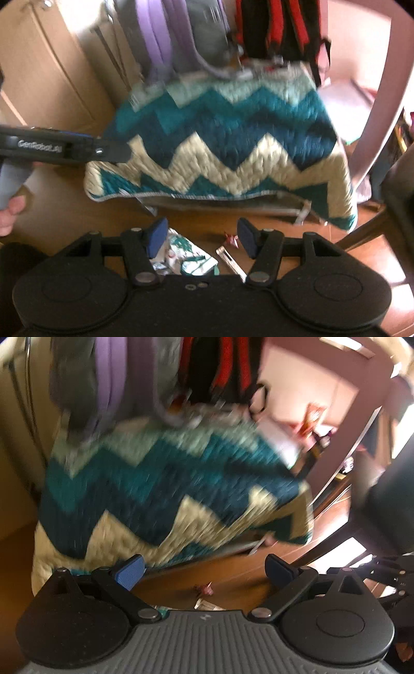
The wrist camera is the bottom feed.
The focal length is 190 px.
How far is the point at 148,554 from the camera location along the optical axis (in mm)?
356

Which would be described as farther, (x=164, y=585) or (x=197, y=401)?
(x=164, y=585)

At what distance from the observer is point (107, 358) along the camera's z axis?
0.787 ft

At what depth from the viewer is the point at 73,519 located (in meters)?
0.290

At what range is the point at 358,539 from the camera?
1.200 ft

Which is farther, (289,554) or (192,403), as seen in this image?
(289,554)

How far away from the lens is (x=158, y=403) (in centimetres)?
37.9

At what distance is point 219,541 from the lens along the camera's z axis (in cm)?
43.9

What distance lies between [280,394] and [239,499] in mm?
694

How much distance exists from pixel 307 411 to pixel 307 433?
4.49 inches

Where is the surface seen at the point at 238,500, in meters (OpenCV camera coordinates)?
(0.064, -0.019, 0.377)

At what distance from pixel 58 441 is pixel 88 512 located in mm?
289

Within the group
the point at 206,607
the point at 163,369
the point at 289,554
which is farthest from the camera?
the point at 289,554

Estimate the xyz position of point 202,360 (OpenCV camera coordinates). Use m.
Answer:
(-0.009, -0.443, 0.451)

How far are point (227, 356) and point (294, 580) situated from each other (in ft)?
2.043

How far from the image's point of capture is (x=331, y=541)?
44.1 centimetres

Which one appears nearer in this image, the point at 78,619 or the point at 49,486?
the point at 78,619

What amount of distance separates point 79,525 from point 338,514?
1.268 metres

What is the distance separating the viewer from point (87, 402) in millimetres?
313

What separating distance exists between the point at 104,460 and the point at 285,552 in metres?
0.744

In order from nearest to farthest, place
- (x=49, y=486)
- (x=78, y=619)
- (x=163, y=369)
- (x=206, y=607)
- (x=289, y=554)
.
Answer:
(x=78, y=619)
(x=49, y=486)
(x=163, y=369)
(x=206, y=607)
(x=289, y=554)

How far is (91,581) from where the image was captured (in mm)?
77

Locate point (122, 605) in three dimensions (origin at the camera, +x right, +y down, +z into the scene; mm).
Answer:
(-30, 35, 60)
